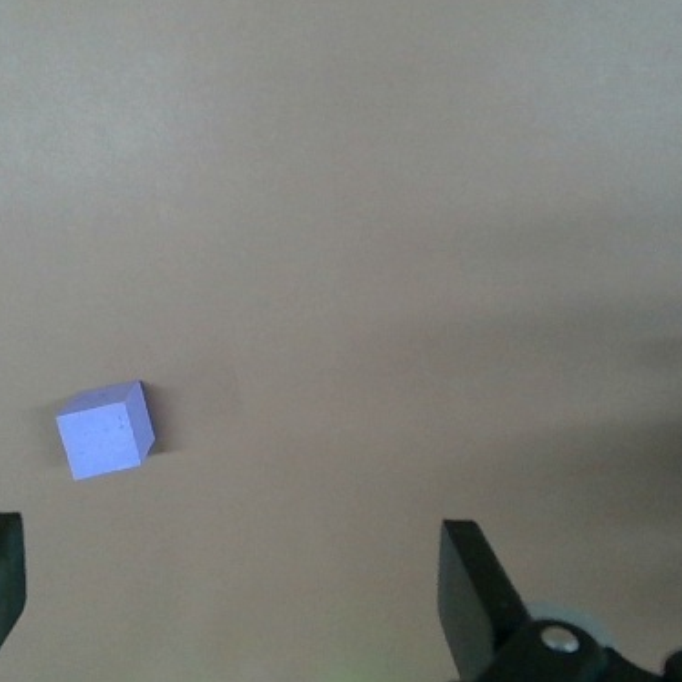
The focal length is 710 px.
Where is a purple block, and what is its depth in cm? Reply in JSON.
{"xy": [106, 431], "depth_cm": 59.7}
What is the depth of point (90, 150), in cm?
61.2
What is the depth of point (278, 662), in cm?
69.8
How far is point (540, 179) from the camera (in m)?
0.606
